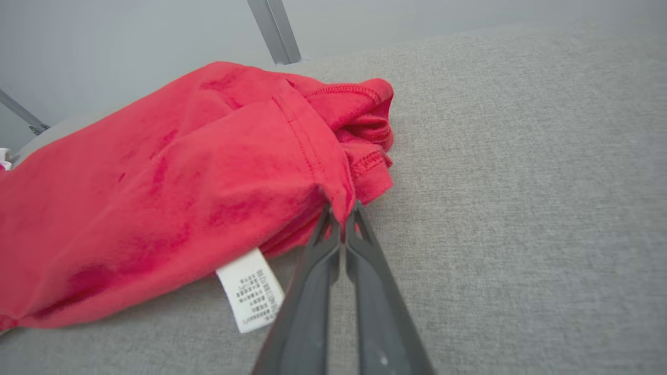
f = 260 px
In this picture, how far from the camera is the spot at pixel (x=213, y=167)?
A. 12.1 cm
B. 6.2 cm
A
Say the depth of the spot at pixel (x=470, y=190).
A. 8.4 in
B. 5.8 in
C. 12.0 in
B
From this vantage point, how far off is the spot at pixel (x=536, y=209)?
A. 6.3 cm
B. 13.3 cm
B
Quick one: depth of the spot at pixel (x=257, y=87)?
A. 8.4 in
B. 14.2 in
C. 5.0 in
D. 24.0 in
A
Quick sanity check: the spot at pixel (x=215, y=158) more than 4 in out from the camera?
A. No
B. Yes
B
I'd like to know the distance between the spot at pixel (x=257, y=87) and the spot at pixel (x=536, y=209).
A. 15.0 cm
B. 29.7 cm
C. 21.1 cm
C
